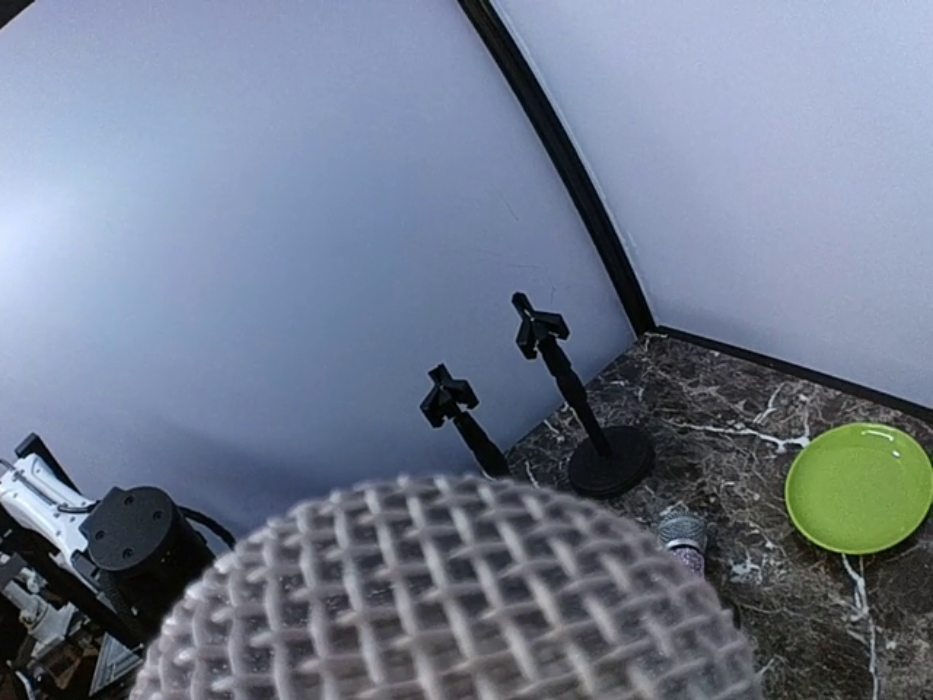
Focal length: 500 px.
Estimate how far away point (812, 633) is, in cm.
28.4
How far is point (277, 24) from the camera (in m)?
0.527
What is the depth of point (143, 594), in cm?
20.3
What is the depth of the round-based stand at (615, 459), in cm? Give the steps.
Actual size ≈ 10.8 cm
Edge pixels: (571, 486), (649, 440)
Apparent size = sqrt((649 - 571)^2 + (486 - 440)^2) = 91 px
Distance from the camera = focal length * actual size / apparent size = 500 * 10.8 / 91 = 59.3 cm
